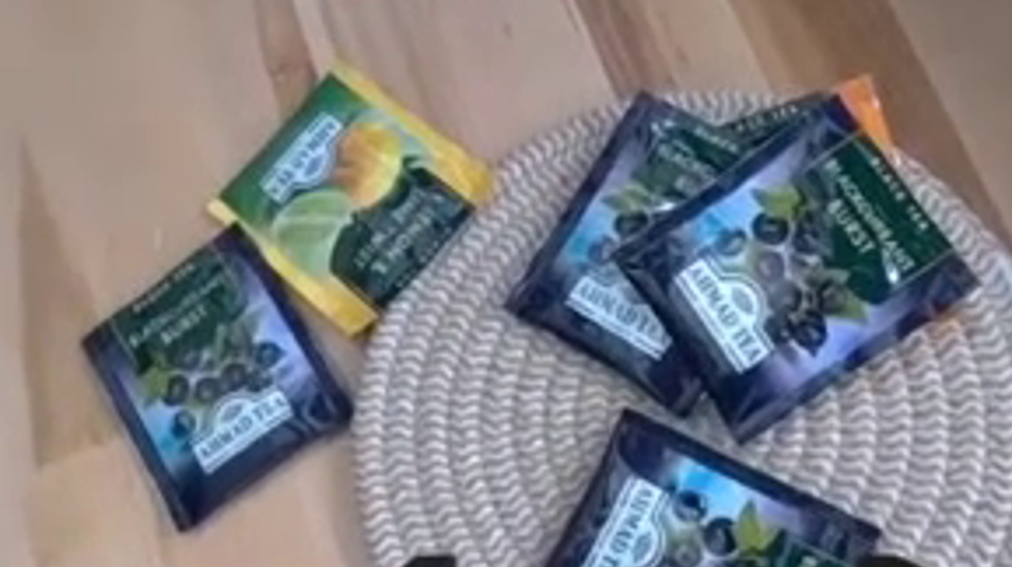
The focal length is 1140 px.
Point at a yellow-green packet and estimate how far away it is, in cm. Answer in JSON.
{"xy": [355, 194], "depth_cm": 35.3}
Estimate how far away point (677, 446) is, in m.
0.31
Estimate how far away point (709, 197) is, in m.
0.32
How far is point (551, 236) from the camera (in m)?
0.33
